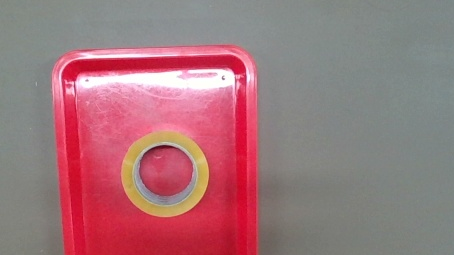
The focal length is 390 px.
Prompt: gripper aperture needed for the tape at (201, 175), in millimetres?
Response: Roughly 110 mm.

